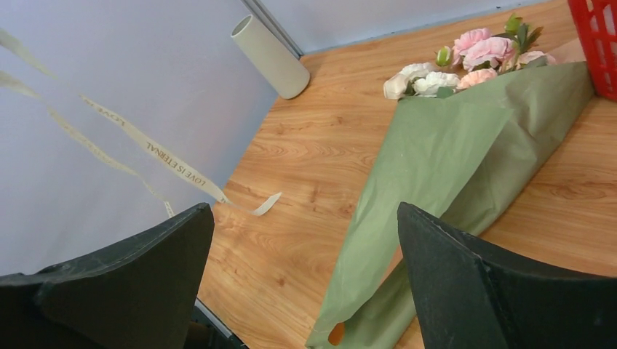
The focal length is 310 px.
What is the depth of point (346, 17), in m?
0.782
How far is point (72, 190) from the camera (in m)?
0.650
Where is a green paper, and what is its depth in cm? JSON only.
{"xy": [470, 142], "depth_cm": 30.2}
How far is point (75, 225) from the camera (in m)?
0.659
